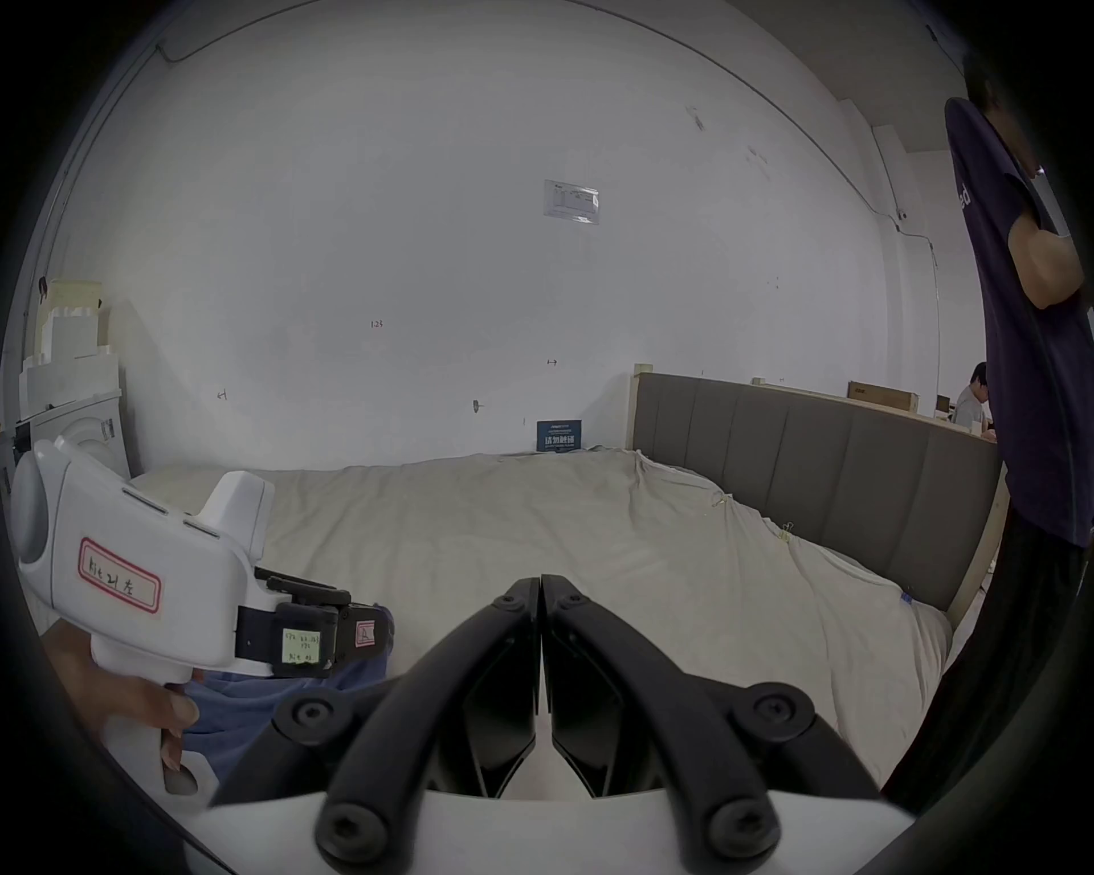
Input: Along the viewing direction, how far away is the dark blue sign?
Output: about 122.7 centimeters
